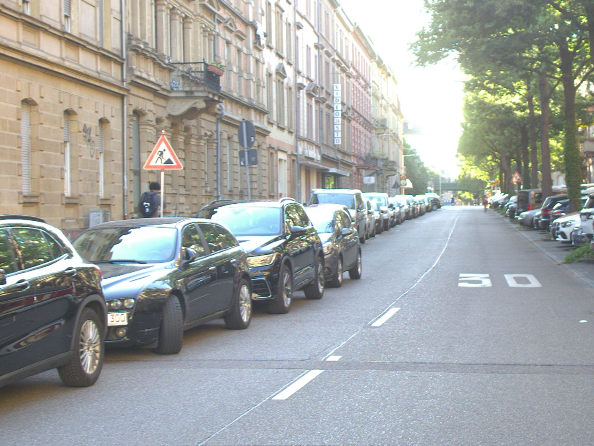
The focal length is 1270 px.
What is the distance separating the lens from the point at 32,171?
26876mm

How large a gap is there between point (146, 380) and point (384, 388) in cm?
219

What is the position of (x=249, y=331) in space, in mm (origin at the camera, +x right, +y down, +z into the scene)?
(-599, 1357, 16012)

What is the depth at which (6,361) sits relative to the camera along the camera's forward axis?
9169 mm

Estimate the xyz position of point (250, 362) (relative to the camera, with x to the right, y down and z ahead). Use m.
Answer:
(-0.46, 1.38, 12.73)

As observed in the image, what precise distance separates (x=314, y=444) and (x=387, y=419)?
3.87ft

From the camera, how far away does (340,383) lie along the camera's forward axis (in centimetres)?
1118

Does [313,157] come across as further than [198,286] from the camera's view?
Yes

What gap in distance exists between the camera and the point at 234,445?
27.0ft

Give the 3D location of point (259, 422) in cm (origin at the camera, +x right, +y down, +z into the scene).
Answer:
(-27, 143, 915)

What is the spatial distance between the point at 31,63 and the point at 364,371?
1674cm

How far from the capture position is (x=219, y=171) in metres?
46.1

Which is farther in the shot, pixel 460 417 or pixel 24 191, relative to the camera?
pixel 24 191

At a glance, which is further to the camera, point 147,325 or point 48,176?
point 48,176

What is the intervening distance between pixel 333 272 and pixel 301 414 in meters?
11.6

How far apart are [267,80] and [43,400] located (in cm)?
4575

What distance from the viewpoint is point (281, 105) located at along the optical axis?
201 feet

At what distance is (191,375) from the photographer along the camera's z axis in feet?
38.7

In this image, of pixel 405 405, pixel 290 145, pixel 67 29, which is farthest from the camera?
pixel 290 145

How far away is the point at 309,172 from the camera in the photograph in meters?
69.2

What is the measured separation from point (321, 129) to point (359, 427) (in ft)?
218

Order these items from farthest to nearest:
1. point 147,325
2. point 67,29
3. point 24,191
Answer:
point 67,29 > point 24,191 > point 147,325

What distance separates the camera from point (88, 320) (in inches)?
427
